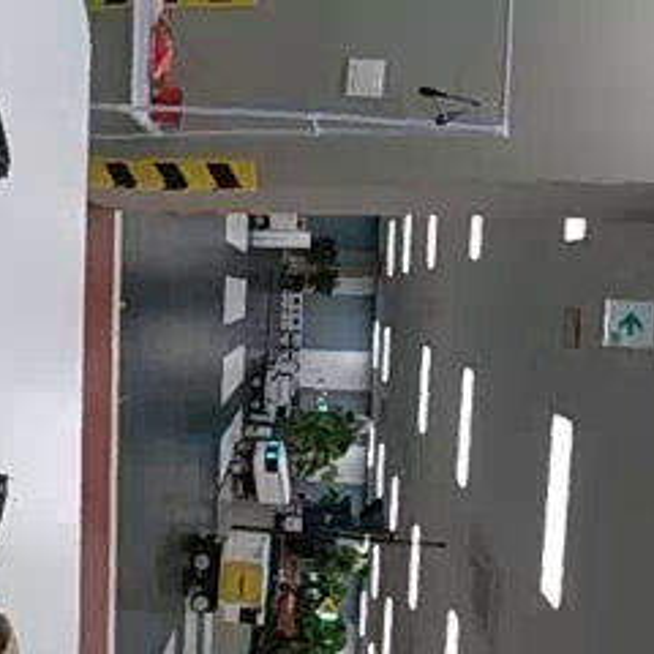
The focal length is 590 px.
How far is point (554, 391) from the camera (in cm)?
412.2
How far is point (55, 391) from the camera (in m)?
0.51
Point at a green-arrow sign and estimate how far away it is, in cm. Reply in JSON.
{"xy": [633, 325], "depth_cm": 278.8}
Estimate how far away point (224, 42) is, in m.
2.04
